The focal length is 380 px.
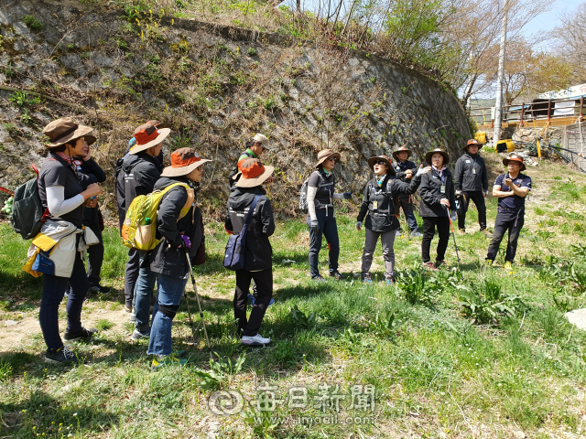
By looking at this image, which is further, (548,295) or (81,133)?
(548,295)

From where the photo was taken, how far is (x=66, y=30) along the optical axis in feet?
30.0

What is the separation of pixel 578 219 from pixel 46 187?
37.6 ft

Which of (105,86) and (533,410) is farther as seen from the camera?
(105,86)

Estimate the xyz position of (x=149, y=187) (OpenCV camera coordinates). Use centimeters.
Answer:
(-162, -36, 427)

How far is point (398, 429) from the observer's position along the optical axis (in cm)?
289

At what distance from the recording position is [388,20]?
1293 cm

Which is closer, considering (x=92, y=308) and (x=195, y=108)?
(x=92, y=308)

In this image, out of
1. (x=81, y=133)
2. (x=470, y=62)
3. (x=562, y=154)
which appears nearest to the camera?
(x=81, y=133)

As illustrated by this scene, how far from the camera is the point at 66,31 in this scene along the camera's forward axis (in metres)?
9.12

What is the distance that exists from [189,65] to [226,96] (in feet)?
4.06

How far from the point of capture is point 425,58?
14.1 meters

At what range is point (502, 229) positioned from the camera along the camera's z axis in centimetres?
665

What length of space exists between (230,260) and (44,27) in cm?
882

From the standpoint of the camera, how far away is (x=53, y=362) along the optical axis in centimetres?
357

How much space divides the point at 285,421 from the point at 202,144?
25.3 ft

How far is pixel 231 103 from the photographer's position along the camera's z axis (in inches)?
395

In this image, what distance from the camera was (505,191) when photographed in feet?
21.8

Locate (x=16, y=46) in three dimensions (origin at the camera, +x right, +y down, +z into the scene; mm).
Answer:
(-6242, -3923, 8539)

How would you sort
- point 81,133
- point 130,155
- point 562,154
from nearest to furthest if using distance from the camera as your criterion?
point 81,133 → point 130,155 → point 562,154

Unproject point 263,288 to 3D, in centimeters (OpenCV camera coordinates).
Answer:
(-31, 72, 395)

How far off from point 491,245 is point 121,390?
20.5ft

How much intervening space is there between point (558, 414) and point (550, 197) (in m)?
12.1
